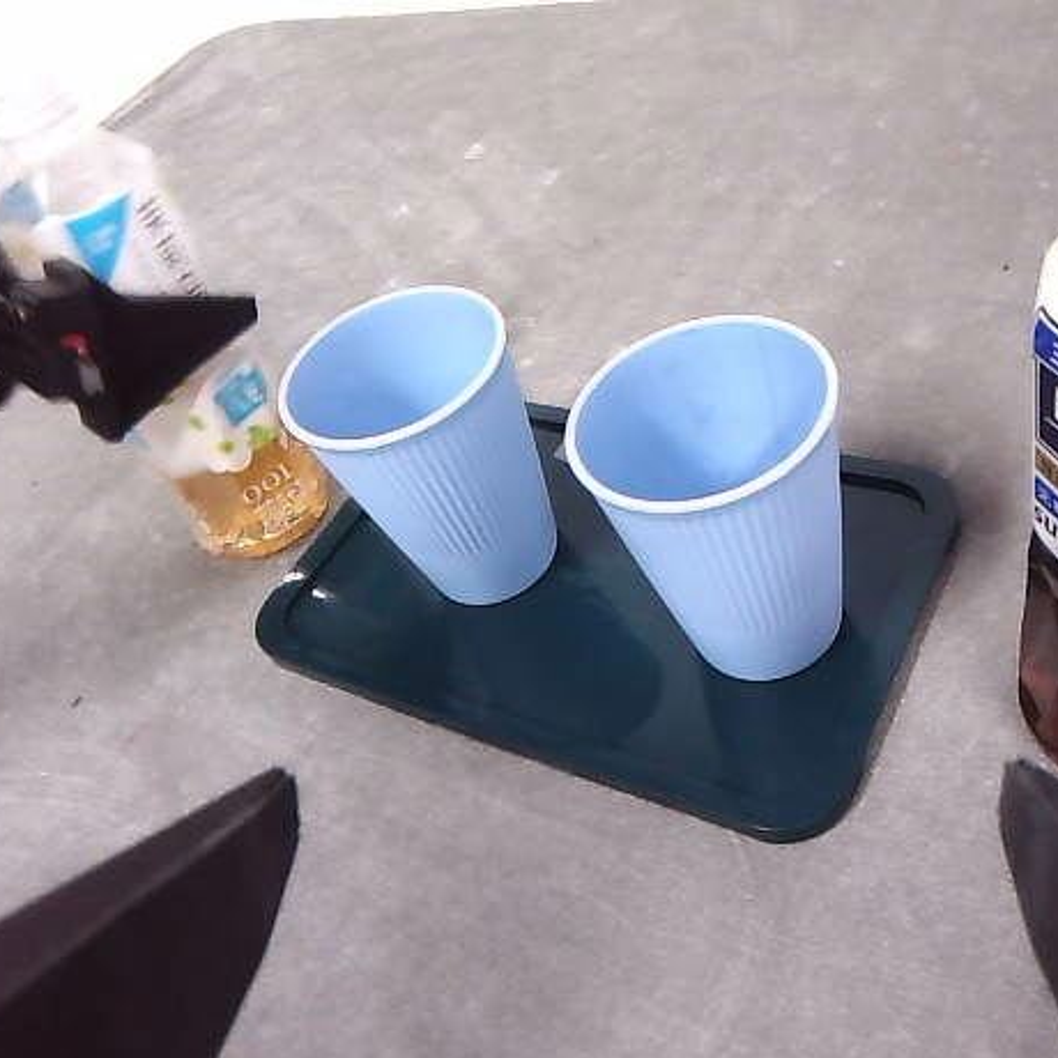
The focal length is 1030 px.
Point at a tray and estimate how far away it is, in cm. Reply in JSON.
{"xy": [654, 737], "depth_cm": 35.8}
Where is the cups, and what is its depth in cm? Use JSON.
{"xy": [412, 440], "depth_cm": 33.9}
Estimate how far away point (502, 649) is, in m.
0.401
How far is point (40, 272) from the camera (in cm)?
35.4
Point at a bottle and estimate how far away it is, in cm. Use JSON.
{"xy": [242, 484], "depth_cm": 44.4}
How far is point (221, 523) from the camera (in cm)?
45.4
